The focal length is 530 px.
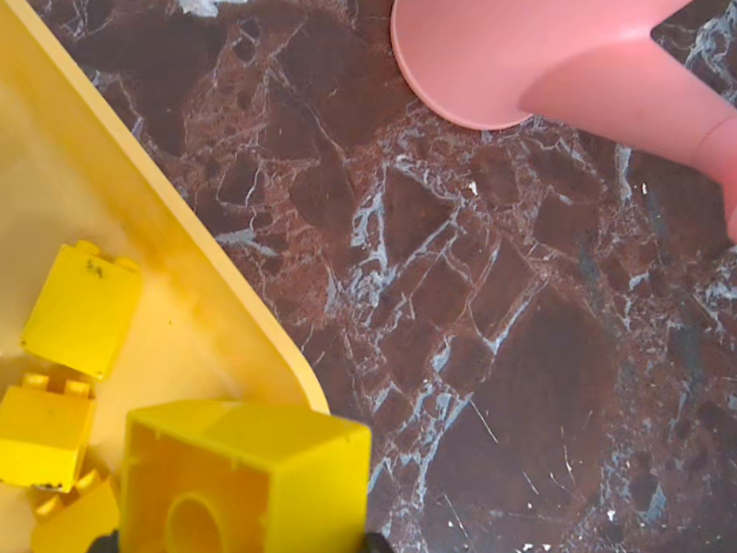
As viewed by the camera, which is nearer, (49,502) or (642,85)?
(49,502)

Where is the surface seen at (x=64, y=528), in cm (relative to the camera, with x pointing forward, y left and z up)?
(17.2, 10.8, -8.5)

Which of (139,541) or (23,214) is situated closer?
(139,541)

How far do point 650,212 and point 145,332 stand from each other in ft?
0.90

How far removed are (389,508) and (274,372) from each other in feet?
0.32

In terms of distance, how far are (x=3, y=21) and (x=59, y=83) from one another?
0.03m

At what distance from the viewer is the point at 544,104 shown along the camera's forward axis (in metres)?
0.26

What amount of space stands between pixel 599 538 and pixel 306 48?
260 millimetres

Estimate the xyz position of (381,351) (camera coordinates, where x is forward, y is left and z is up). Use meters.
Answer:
(0.257, -0.003, -0.032)

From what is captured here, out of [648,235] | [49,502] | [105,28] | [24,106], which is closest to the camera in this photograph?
[49,502]

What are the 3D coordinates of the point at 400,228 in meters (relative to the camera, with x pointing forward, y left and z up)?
(0.272, -0.012, 0.022)

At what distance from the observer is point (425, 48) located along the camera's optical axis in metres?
0.27

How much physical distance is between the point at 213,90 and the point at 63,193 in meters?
0.09

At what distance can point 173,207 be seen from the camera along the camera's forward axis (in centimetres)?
16.4

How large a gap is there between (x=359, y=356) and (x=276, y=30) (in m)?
0.16

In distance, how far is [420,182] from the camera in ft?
0.92

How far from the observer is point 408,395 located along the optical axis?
258 millimetres

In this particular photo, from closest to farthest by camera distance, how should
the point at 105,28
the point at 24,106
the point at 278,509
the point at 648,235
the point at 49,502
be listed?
the point at 278,509 < the point at 49,502 < the point at 24,106 < the point at 105,28 < the point at 648,235

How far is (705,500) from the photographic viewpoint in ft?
1.02

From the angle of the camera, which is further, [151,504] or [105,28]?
[105,28]

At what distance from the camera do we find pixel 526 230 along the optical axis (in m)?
0.30

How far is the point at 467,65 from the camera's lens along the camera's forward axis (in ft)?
0.85

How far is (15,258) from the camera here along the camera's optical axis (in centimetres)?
19.5
